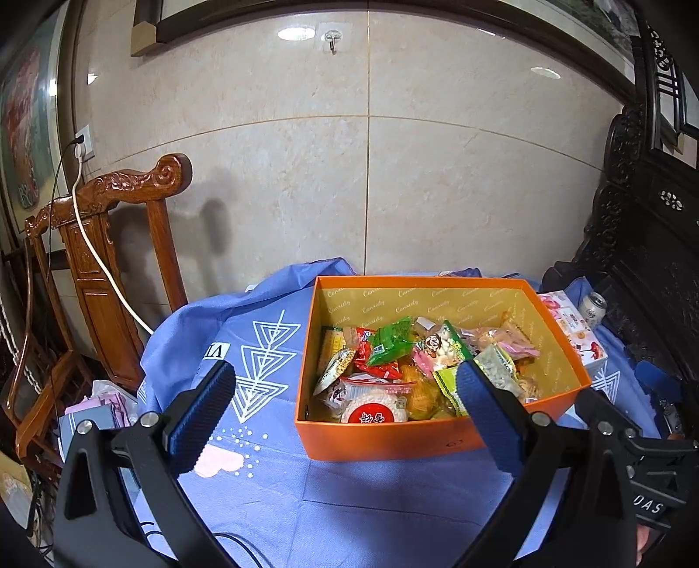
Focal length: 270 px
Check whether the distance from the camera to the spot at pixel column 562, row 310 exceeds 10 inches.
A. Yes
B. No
A
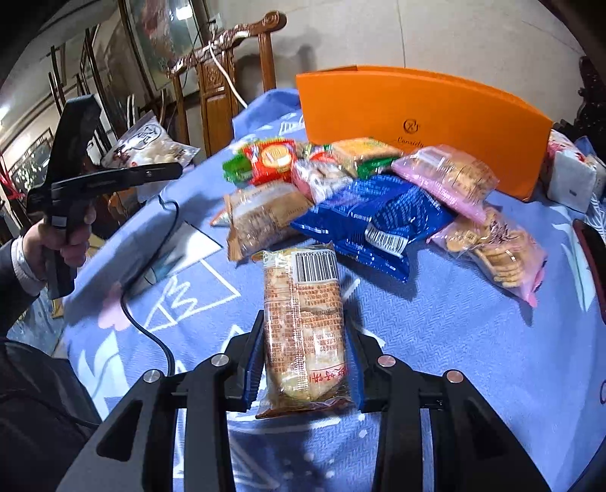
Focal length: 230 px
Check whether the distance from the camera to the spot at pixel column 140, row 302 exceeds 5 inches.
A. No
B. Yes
B
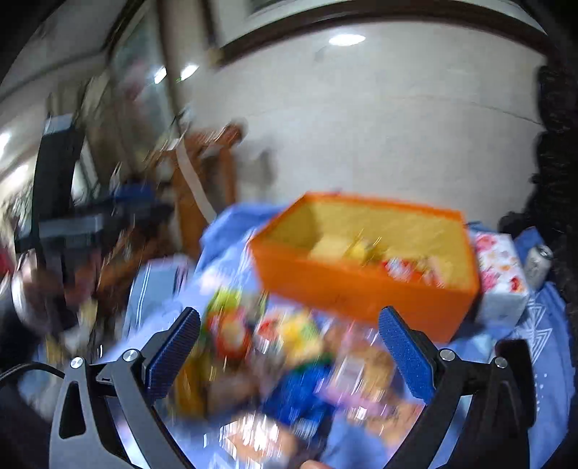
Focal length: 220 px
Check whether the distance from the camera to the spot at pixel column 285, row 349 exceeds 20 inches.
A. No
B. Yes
A
